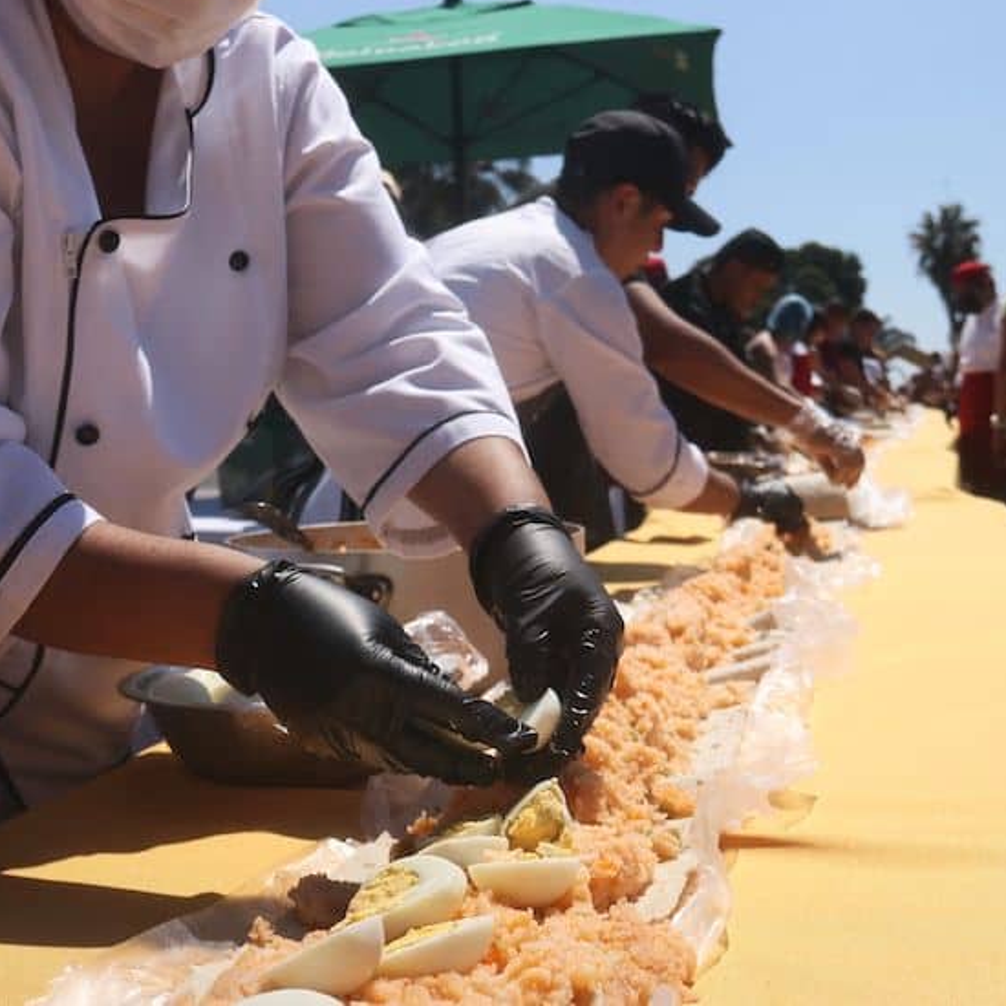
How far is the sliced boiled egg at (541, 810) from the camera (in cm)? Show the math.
Opposite edges: (537, 784), (537, 848)
True size ≈ 5.8 cm
Size in the image = 848 − 784 = 64 px
Focal length ≈ 1340 px
Depth = focal length × true size ÷ size in the image = 1340 × 5.8 ÷ 64 = 121.4 cm
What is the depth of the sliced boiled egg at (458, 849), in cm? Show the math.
Opposite edges: (419, 854), (508, 844)
True size ≈ 7.6 cm
Size in the image = √((508 − 419)² + (854 − 844)²) = 90 px
Depth = focal length × true size ÷ size in the image = 1340 × 7.6 ÷ 90 = 113.2 cm
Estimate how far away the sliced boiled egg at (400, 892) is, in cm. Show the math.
Opposite edges: (345, 920), (467, 877)
True size ≈ 10.0 cm
Size in the image = √((467 − 345)² + (920 − 877)²) = 129 px
Depth = focal length × true size ÷ size in the image = 1340 × 10.0 ÷ 129 = 103.9 cm
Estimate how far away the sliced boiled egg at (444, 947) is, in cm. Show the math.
Opposite edges: (379, 963), (495, 937)
True size ≈ 8.4 cm
Size in the image = √((495 − 379)² + (963 − 937)²) = 119 px
Depth = focal length × true size ÷ size in the image = 1340 × 8.4 ÷ 119 = 94.6 cm
